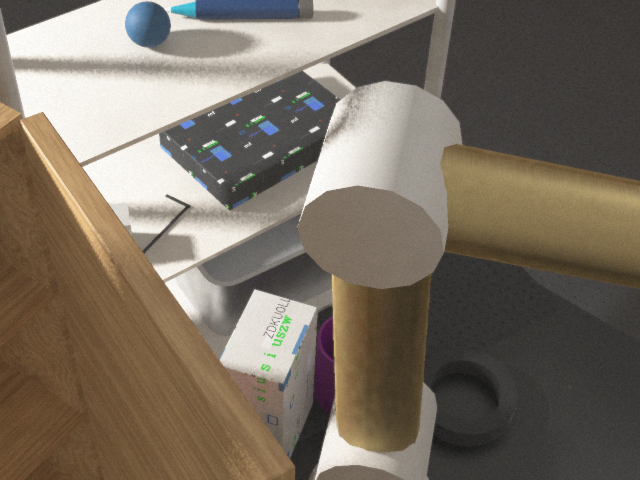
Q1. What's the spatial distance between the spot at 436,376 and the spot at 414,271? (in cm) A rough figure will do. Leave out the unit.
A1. 48

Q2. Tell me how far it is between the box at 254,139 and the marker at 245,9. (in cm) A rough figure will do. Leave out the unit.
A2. 17

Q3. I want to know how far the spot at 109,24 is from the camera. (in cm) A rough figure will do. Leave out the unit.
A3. 94

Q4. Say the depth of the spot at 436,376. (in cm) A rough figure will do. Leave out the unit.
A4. 113

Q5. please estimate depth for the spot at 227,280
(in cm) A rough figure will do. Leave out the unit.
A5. 121

